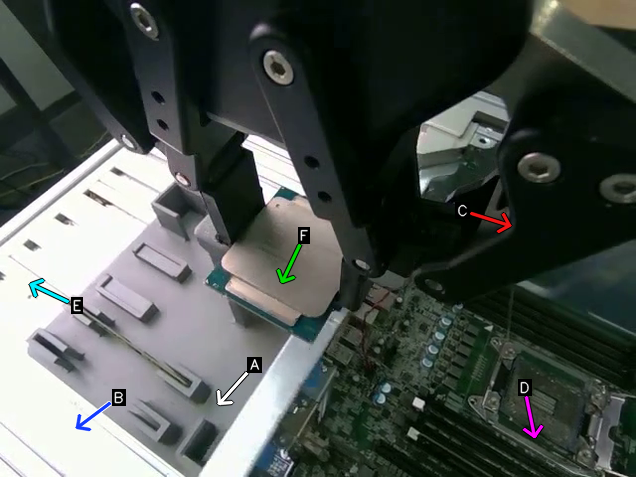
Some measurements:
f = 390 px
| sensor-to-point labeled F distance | 13.6 cm |
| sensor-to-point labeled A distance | 31.7 cm |
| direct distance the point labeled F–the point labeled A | 22.7 cm |
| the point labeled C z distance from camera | 7.4 cm |
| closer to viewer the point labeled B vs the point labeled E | The point labeled B |
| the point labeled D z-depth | 29.4 cm |
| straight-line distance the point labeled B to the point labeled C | 36.3 cm |
